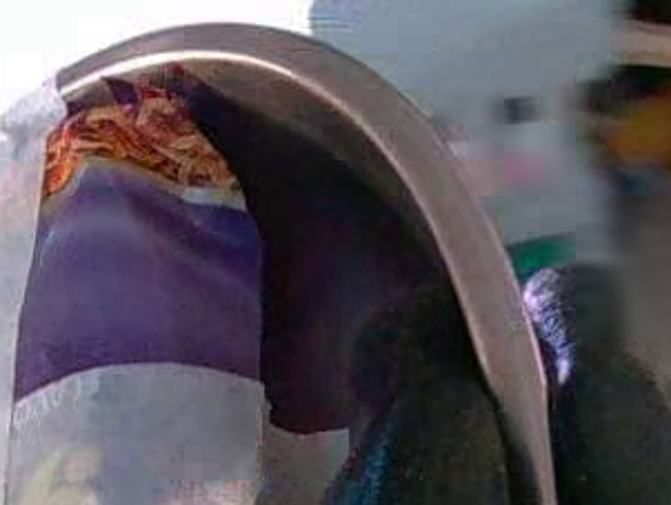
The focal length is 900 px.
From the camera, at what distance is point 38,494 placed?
0.10 meters

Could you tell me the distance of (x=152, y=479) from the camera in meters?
0.10

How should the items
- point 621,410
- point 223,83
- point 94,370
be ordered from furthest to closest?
point 223,83 → point 94,370 → point 621,410

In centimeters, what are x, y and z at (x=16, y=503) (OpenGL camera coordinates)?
(-3.4, -2.7, -10.0)

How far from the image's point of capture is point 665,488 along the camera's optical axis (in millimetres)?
60

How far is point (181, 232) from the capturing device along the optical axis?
0.392ft

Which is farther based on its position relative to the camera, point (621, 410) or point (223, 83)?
point (223, 83)

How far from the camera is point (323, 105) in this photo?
11.3 cm

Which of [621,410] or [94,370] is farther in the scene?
[94,370]

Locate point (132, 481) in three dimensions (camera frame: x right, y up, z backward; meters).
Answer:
(-0.021, -0.024, -0.097)

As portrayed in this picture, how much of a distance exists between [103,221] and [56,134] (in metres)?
0.02

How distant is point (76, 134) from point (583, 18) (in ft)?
3.01

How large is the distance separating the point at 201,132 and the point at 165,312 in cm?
3.3

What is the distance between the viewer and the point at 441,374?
7.4 cm

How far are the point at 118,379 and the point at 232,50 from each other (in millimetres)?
49

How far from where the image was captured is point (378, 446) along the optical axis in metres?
0.07

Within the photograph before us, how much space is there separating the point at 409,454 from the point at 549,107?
1027 mm

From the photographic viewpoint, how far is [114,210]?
0.387ft

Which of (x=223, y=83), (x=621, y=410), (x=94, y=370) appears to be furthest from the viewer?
(x=223, y=83)

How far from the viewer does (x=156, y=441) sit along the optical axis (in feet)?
0.33

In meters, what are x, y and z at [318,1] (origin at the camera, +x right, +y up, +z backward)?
(-0.015, 0.257, -0.944)

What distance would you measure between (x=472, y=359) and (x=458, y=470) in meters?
0.01
